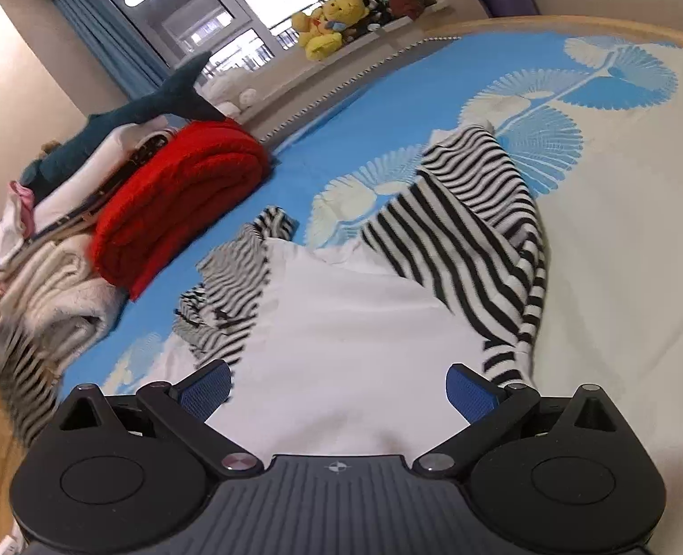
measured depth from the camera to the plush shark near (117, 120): 768 millimeters
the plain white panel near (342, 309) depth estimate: 288 millimeters
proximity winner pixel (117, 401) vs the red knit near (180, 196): Pixel (117, 401)
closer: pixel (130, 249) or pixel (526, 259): Pixel (526, 259)
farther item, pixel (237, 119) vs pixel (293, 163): Pixel (237, 119)
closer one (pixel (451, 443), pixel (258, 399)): Pixel (451, 443)
